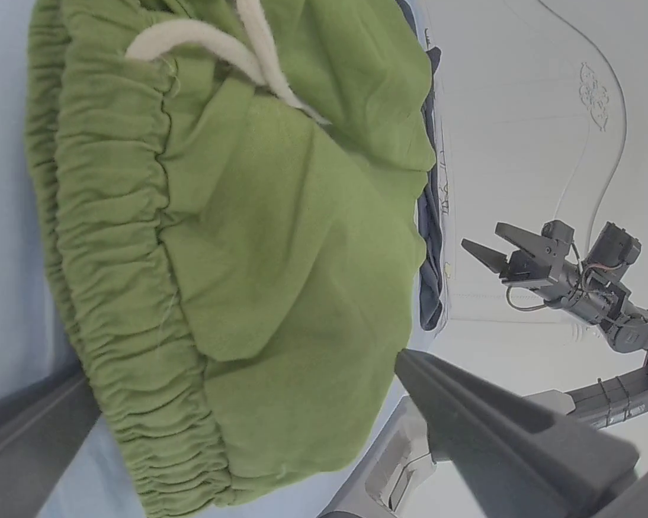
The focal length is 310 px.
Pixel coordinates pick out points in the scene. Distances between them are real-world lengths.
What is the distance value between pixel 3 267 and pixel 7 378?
3.0cm

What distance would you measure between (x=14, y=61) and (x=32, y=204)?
40 millimetres

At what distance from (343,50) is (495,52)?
1121 millimetres

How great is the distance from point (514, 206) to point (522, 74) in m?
0.432

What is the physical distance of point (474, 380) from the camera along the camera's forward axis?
0.269 ft

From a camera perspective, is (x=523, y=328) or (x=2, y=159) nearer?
(x=2, y=159)

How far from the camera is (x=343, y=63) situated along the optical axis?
11.5 centimetres

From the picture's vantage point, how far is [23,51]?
44 millimetres

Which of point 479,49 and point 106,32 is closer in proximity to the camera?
point 106,32

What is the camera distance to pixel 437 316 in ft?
2.139

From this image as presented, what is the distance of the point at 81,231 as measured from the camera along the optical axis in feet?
0.174

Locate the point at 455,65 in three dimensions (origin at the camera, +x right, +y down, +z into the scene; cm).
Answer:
(48.8, -64.5, 92.5)

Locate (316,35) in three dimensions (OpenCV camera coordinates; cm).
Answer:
(0.1, -8.5, 10.0)

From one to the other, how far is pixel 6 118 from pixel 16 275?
0.041 meters

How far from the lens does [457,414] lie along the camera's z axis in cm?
7.7

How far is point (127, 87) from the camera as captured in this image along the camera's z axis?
0.168ft

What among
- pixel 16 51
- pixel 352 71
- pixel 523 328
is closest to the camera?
pixel 16 51

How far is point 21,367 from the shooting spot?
0.180 feet

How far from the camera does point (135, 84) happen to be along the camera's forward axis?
52 millimetres

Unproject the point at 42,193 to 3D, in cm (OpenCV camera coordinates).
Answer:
(-6.3, -1.3, 5.0)

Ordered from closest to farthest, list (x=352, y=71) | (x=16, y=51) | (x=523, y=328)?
1. (x=16, y=51)
2. (x=352, y=71)
3. (x=523, y=328)

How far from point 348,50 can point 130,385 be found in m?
0.139

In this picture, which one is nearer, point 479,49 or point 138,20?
point 138,20
